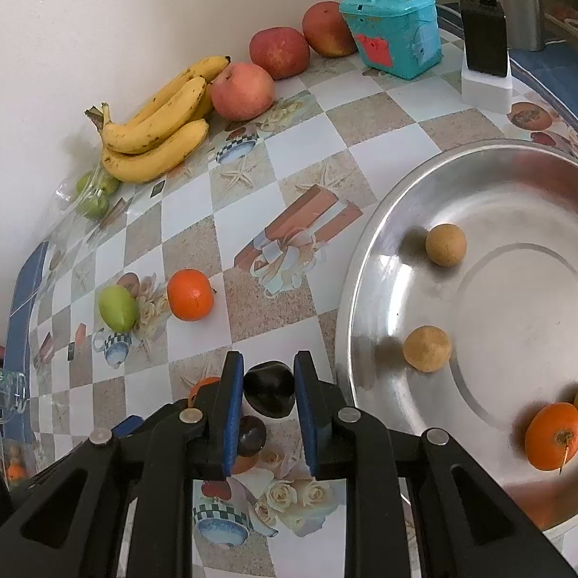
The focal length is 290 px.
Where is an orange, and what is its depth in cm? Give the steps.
Location: (190, 293)
Edge pixels: (187, 269), (193, 320)
Span in the image = √((193 − 187)² + (320 − 269)²) = 51 px
Real span ≈ 3.8 cm
Distance = focal length × real span / span in the image = 290 × 3.8 / 51 = 21.6 cm
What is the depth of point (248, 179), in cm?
25.8
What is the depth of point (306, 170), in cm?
23.0
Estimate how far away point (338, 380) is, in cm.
13.6
